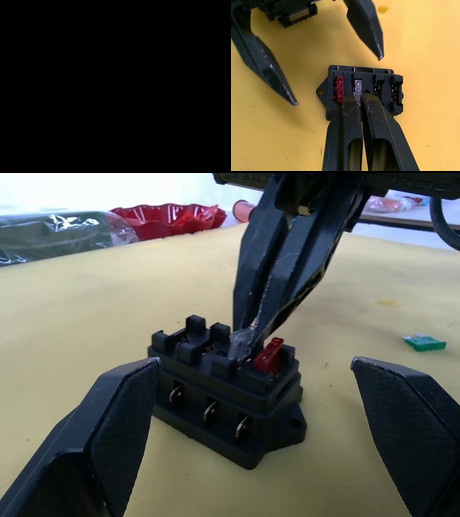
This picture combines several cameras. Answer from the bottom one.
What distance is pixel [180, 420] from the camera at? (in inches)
4.7in, roughly.

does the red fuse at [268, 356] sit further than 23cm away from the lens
No.

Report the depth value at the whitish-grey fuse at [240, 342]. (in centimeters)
I'd estimate 11.8cm.

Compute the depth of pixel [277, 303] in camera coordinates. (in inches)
4.1in.

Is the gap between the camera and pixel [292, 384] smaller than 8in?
Yes.

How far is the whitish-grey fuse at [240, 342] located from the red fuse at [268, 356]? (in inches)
They're about 0.6in apart.

